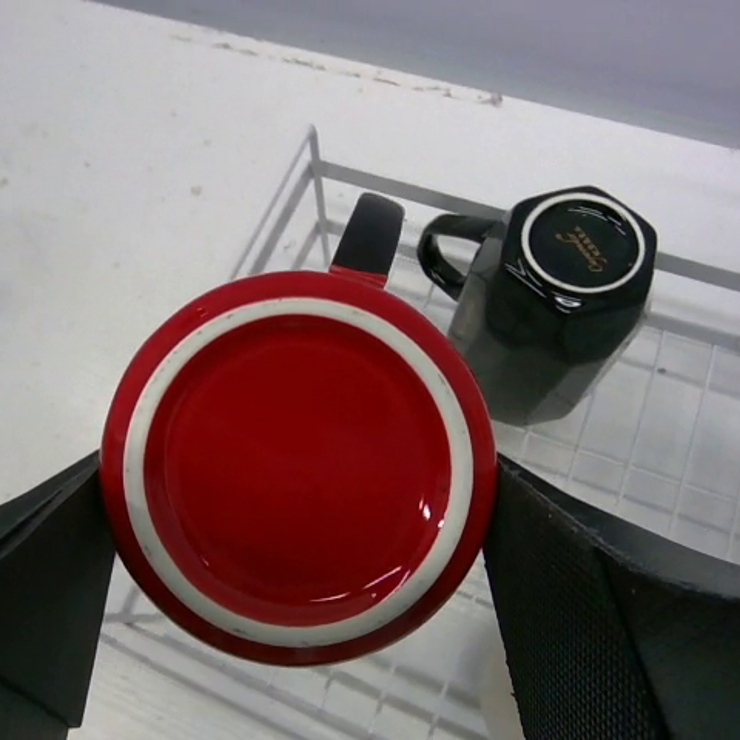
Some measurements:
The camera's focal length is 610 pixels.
First claim: the black-handled mug at column 560, row 293 is not nearer the camera than the red mug at column 298, row 464. Second claim: the red mug at column 298, row 464 is not nearer the camera than the black-handled mug at column 560, row 293. Which is accurate, the first claim or the second claim?

the first claim

If the black-handled mug at column 560, row 293 is pushed straight away from the red mug at column 298, row 464, which way does the black-handled mug at column 560, row 293 slide in the image, left or right?

right

After exchanging the positions of the black-handled mug at column 560, row 293 and the red mug at column 298, row 464, would the camera see the red mug at column 298, row 464 as the more distant of the two?

yes

If this photo were mirrored by mistake, on which side of the red mug at column 298, row 464 would the black-handled mug at column 560, row 293 appear, left or right?

left

